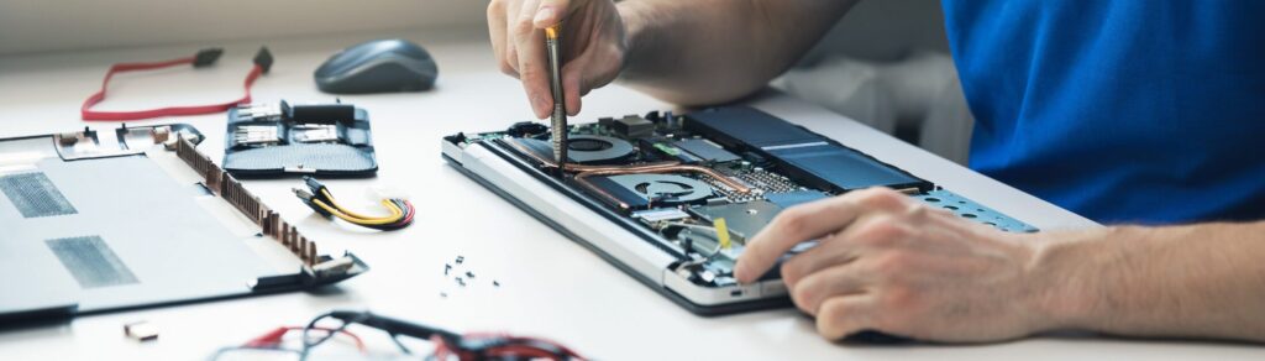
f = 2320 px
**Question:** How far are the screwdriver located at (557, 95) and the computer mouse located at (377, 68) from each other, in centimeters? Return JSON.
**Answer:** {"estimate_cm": 31}

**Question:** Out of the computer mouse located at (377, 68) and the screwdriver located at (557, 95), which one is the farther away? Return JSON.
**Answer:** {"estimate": "computer mouse"}

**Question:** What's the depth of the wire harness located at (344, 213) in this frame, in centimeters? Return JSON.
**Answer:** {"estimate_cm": 143}

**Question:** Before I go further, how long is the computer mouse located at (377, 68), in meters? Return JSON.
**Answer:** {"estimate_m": 0.09}

